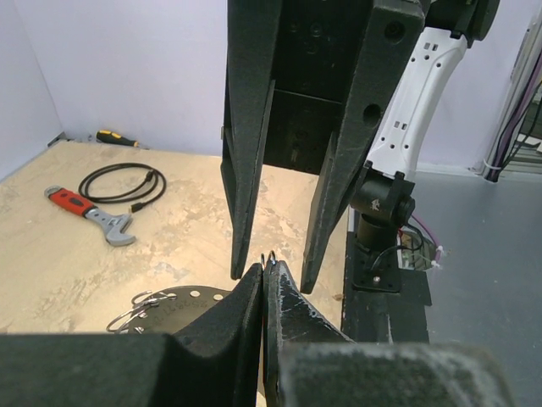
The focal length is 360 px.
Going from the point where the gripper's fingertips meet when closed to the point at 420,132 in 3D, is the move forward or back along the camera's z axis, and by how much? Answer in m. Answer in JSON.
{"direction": "forward", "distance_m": 0.329}

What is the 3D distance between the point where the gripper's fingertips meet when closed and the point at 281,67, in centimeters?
8.7

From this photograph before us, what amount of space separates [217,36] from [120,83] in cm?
27.0

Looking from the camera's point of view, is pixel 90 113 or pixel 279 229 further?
pixel 90 113

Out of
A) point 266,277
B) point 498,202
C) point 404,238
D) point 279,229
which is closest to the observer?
point 266,277

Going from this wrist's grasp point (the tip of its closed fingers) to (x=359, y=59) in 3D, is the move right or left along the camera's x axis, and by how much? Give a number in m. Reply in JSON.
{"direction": "right", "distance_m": 0.035}

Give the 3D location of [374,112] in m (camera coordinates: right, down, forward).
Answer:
(0.044, -0.038, 0.151)

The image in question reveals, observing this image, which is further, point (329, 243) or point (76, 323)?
point (329, 243)

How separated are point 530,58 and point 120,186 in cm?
80.0

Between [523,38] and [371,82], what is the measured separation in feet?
2.171

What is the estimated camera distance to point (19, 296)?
1.739ft

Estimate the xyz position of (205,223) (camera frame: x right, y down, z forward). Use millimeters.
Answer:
(-116, 36, 654)

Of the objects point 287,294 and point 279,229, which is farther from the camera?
point 279,229

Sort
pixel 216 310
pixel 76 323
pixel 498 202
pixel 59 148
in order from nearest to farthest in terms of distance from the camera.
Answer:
pixel 216 310
pixel 76 323
pixel 498 202
pixel 59 148

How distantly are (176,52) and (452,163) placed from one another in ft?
2.099

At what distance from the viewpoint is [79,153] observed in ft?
2.817

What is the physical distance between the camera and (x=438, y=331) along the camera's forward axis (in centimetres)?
46.2

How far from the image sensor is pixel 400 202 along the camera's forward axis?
1.610 feet

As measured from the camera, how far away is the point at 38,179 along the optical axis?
0.772 m

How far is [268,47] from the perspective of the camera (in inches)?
5.69

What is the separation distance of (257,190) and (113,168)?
28.77 inches

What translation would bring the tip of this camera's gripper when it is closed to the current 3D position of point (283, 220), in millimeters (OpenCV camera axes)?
(23, 6, 509)

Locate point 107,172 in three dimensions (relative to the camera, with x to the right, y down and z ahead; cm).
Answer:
(-34.7, -6.5, 78.8)

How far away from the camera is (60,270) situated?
569mm

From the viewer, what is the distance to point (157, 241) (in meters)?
0.617

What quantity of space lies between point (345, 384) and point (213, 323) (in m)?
0.059

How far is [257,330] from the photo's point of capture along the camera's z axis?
97mm
